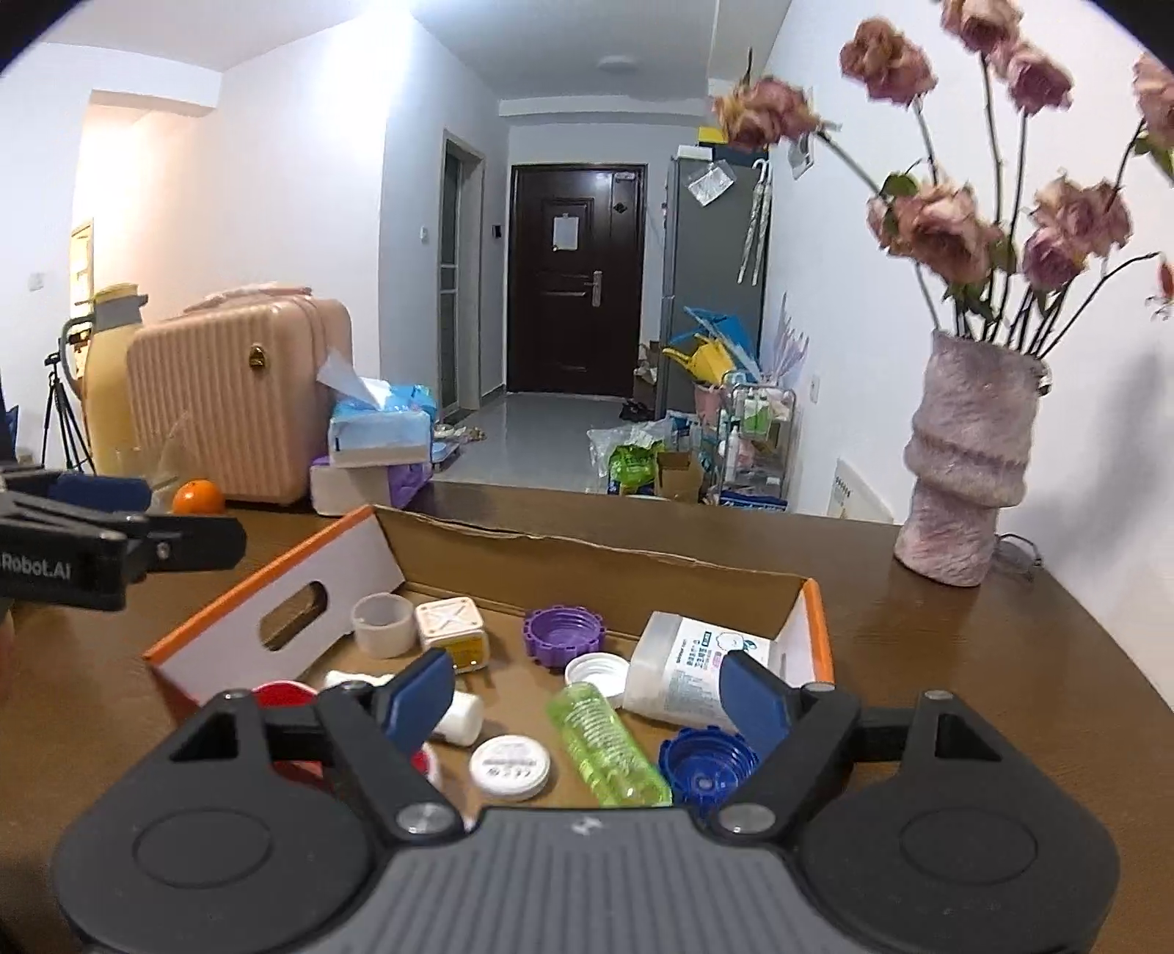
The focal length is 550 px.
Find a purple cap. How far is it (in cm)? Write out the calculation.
Pixel: (563, 635)
Endpoints: (524, 645), (605, 628)
Span in pixels = √((605 - 524)² + (645 - 628)²) = 83 px
True span ≈ 5.3 cm
Distance from the camera = focal length · true span / span in pixels = 550 · 5.3 / 83 = 35.1 cm
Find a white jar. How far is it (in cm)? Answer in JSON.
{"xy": [698, 668], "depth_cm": 28.4}
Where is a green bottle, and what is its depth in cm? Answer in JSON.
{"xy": [606, 742], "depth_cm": 25.3}
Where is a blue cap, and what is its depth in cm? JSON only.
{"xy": [705, 764], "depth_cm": 26.2}
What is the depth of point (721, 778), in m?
0.256
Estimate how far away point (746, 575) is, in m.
0.335
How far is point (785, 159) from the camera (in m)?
2.000
